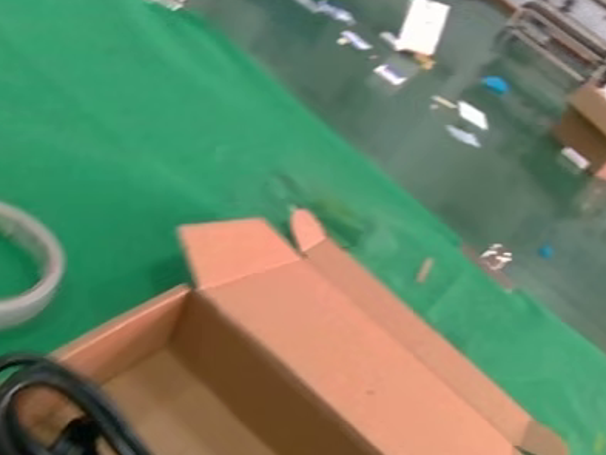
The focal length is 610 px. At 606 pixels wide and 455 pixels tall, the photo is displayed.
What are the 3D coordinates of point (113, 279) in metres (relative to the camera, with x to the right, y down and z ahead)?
(-0.125, 0.035, 0.402)

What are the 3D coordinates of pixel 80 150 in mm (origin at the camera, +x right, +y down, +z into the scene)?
(-176, -61, 487)

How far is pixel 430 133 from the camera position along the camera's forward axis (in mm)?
3190

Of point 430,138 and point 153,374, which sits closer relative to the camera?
point 153,374

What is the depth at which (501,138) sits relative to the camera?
370.2 centimetres

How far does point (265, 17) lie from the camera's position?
10.646 ft

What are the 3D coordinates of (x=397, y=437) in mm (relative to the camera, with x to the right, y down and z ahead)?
(56, 126, 356)

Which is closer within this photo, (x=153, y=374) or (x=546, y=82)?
(x=153, y=374)

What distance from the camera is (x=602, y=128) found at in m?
3.68

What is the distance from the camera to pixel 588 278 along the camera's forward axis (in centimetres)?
285.7

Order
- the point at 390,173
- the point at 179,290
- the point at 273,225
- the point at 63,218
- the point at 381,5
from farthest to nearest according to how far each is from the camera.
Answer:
the point at 381,5, the point at 390,173, the point at 273,225, the point at 63,218, the point at 179,290

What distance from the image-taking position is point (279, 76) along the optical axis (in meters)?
2.80

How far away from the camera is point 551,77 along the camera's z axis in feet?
17.98

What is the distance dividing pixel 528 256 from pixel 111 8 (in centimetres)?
236.6

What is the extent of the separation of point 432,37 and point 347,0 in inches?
32.28

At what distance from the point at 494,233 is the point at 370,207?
219.0 centimetres

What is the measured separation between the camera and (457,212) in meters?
2.65

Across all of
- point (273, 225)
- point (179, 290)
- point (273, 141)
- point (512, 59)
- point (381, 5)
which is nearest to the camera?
point (179, 290)

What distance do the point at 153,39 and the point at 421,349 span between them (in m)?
0.46

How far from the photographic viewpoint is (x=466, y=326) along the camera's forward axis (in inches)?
22.06

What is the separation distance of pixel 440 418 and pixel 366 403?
0.09 m

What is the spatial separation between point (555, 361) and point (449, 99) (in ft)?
10.99

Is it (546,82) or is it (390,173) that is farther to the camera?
(546,82)
